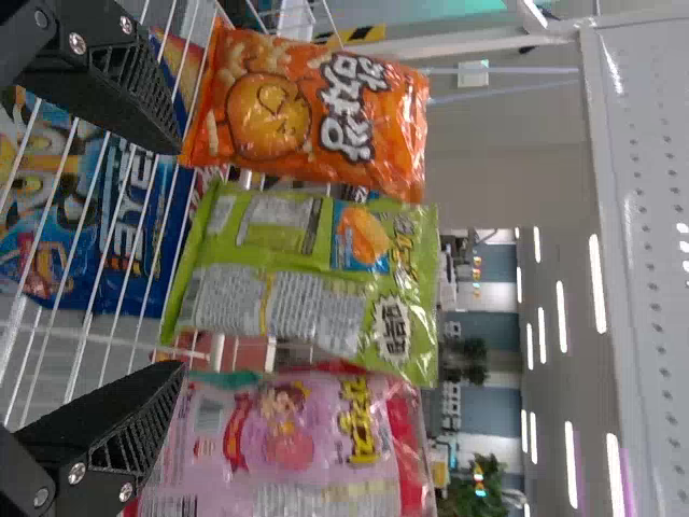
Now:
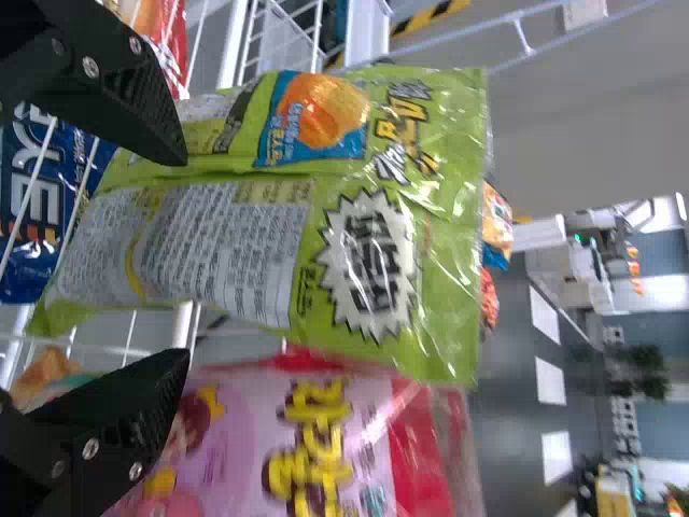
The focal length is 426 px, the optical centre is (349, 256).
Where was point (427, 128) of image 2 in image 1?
[413, 254]
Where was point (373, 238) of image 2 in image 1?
[395, 318]
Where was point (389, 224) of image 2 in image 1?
[401, 311]
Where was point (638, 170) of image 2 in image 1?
[492, 206]
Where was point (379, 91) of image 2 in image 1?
[389, 226]
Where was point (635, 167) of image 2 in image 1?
[490, 203]
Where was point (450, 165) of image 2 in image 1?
[424, 275]
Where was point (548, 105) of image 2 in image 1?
[436, 144]
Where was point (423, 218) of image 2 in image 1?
[414, 307]
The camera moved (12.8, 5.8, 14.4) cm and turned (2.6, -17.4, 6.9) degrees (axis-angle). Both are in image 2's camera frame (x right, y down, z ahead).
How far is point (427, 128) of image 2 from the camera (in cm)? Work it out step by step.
In image 1: (413, 254)
Lens distortion: small
Corrected for the turn = (413, 254) rotated by (-2.6, 17.4, -6.9) degrees = (556, 257)
Parallax in x = 556 - 427 = 129 px
Pixels from centre = 556 - 349 = 207 px
Depth = (focal length × move right - pixels from centre × move ahead) / parallax = (426 × 12.8 - 207 × 14.4) / 129 = (5452.8 - 2980.8) / 129 = 2472 / 129 = 19.2 cm
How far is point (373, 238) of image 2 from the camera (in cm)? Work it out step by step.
In image 1: (395, 318)
Lens distortion: small
Corrected for the turn = (395, 318) rotated by (-2.6, 17.4, -6.9) degrees = (545, 329)
Parallax in x = 545 - 373 = 172 px
Pixels from centre = 545 - 349 = 196 px
Depth = (focal length × move right - pixels from centre × move ahead) / parallax = (426 × 12.8 - 196 × 14.4) / 172 = (5452.8 - 2822.4) / 172 = 2630.4 / 172 = 15.3 cm
